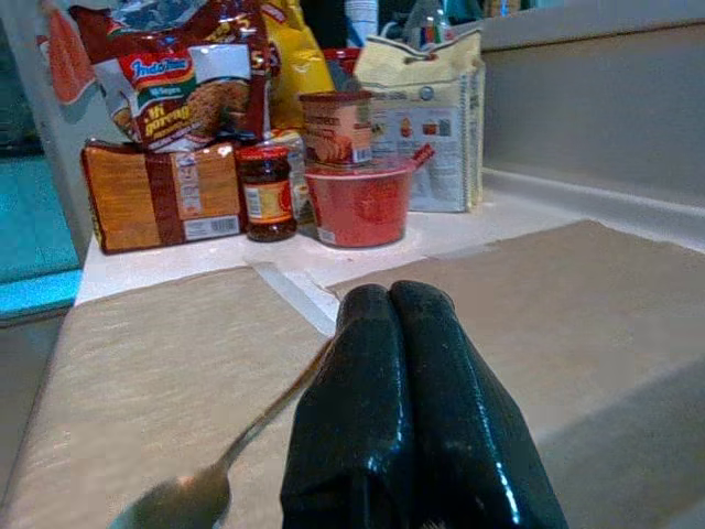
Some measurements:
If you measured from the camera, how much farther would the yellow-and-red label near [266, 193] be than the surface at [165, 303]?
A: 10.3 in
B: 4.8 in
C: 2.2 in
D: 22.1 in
B

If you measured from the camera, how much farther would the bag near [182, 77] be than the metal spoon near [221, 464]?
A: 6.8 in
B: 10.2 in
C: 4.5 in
B

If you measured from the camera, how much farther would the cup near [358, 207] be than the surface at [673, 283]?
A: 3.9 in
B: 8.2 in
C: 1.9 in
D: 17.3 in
A

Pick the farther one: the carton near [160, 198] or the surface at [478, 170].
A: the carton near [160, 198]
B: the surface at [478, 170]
B

